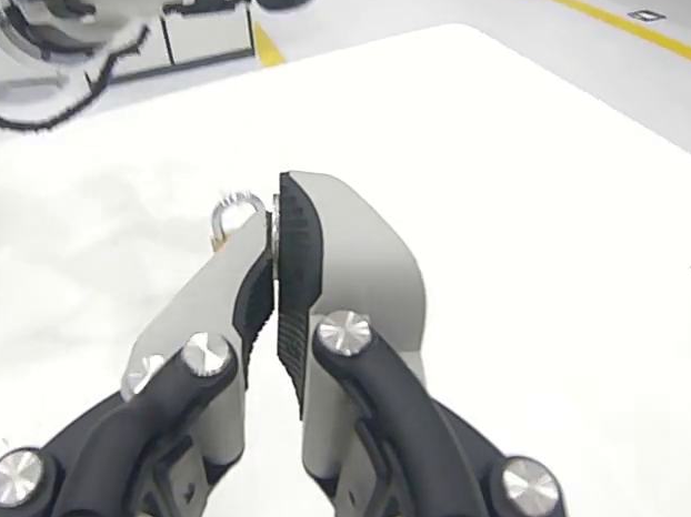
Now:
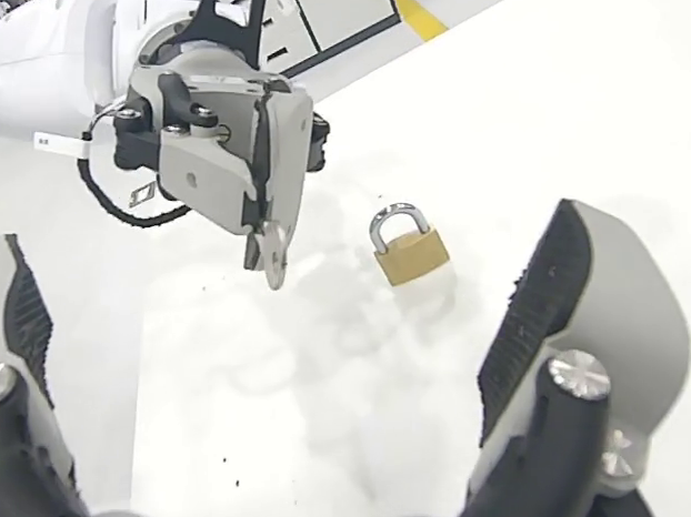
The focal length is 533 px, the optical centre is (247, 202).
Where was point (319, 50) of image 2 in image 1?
[173, 62]
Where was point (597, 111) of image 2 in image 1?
[423, 151]
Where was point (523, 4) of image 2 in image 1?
[375, 51]
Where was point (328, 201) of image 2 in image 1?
[169, 188]
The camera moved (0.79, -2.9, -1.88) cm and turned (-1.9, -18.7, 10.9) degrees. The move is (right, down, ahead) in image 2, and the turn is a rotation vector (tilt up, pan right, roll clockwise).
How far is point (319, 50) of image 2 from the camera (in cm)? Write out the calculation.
In image 1: (173, 62)
Lens distortion: small
With the camera's turn undone = (173, 62) rotated by (1.9, 18.7, -10.9) degrees = (320, 43)
Shift in y = 43 - 50 = -7 px, too small to triangulate
Estimated depth ≈ 248.6 cm
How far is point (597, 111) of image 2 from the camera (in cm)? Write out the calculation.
In image 1: (423, 151)
Lens distortion: small
With the camera's turn undone = (423, 151) rotated by (1.9, 18.7, -10.9) degrees = (630, 65)
Shift in y = 65 - 111 = -46 px
Pixels from centre = 65 - 202 = -137 px
Depth = (focal length · move down - pixels from centre · move ahead) / shift = (533 · (-2.9) - (-137) · (-1.88)) / (-46) = (-1545.7 - 257.56) / (-46) = -1803.26 / (-46) = 39.2 cm
